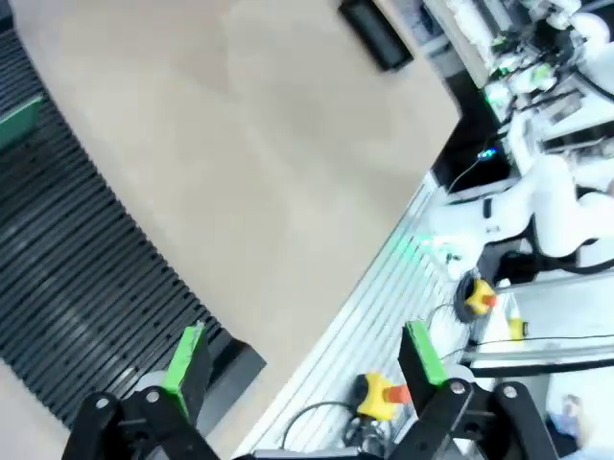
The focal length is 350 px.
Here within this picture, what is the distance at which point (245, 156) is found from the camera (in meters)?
0.406

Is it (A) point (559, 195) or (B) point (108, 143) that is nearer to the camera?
(B) point (108, 143)

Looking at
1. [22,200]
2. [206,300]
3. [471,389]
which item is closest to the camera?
[471,389]

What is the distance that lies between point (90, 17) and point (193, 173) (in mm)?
242

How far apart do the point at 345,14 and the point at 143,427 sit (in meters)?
0.730

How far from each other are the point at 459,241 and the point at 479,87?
104.3 cm

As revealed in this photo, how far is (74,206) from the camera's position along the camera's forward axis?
0.256 m

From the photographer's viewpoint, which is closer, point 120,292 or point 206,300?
point 120,292

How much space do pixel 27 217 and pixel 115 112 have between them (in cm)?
14.6

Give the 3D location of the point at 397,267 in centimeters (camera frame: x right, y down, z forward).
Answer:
(21.5, 7.7, 79.8)

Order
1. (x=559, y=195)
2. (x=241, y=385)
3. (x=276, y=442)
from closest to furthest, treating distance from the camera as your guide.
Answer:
(x=241, y=385) < (x=276, y=442) < (x=559, y=195)

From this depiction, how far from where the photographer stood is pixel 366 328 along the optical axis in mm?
700

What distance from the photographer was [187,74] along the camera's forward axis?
372mm

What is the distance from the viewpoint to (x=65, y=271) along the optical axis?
24.2 cm

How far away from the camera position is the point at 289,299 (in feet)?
1.344

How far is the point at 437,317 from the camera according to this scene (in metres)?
0.853

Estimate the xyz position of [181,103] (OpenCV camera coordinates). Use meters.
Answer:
(-0.144, -0.152, 0.363)

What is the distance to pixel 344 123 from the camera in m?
0.533

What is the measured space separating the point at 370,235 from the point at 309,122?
0.630 feet

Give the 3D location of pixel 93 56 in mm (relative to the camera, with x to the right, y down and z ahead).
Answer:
(-237, -199, 298)

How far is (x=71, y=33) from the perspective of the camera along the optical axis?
0.922 ft

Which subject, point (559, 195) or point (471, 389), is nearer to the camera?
point (471, 389)

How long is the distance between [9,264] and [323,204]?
0.381 m
